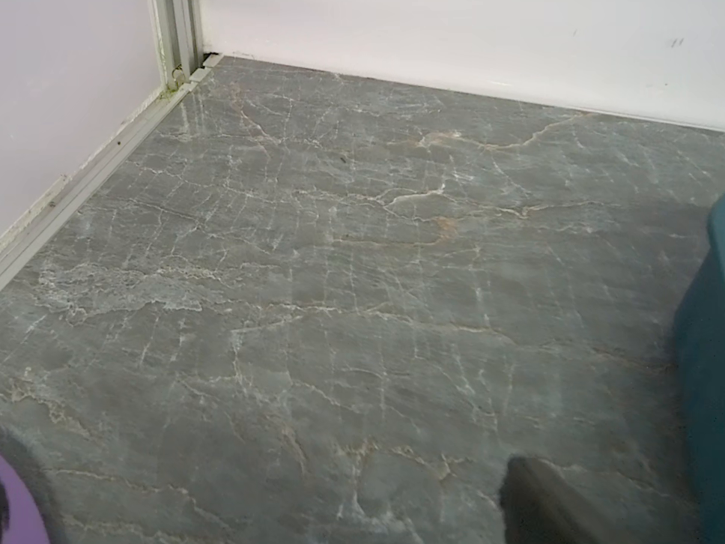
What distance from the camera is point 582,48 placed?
0.422 meters

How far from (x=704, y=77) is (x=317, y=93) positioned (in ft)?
0.910

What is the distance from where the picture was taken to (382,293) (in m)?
0.277

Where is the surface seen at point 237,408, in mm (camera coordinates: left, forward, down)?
(57, 226, 56)

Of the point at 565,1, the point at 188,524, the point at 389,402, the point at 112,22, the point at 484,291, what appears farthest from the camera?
the point at 565,1

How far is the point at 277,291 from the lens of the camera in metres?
0.270

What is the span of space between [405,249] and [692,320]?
123 millimetres

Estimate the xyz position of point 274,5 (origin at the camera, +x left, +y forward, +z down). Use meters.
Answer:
(0.079, 0.437, -0.228)

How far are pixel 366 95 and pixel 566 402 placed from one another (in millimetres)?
256

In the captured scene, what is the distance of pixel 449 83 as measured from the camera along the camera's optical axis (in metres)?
0.448

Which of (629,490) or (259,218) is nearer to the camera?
(629,490)

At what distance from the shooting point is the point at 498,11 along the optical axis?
0.413 m

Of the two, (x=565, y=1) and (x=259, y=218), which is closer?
(x=259, y=218)

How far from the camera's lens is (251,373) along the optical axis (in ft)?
0.777

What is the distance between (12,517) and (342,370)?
144 millimetres

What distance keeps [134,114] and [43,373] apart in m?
0.284

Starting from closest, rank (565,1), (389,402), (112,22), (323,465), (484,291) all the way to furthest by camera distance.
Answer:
(323,465), (389,402), (484,291), (112,22), (565,1)

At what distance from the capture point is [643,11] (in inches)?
15.74

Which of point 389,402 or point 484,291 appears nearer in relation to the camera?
point 389,402

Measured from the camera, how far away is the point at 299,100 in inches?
15.69

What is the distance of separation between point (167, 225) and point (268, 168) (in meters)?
0.082

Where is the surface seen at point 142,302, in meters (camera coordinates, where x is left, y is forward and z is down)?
(0.116, 0.253, 0.016)

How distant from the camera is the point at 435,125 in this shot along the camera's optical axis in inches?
15.27
